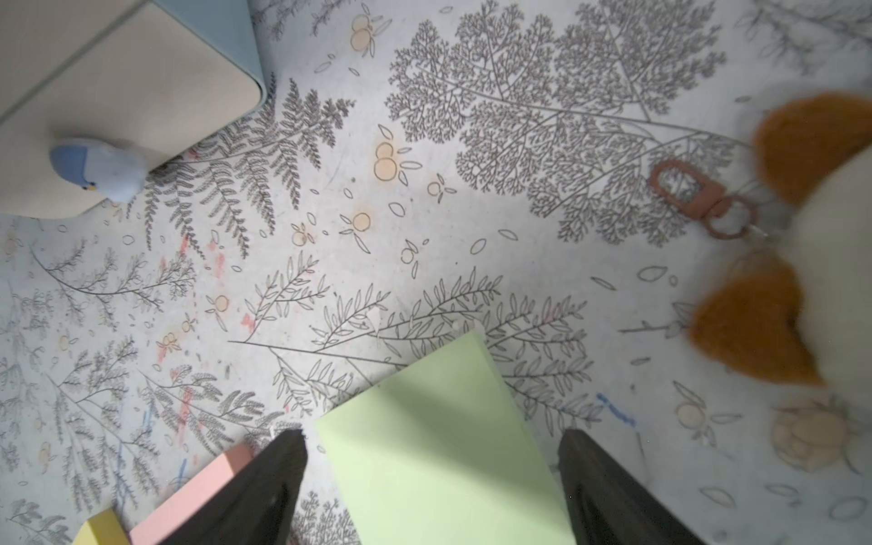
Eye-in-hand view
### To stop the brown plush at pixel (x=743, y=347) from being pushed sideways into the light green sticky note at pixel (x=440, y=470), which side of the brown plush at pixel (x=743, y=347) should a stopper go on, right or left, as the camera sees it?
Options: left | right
left

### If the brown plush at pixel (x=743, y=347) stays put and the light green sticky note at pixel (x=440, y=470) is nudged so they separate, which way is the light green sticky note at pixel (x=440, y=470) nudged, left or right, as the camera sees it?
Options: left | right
left

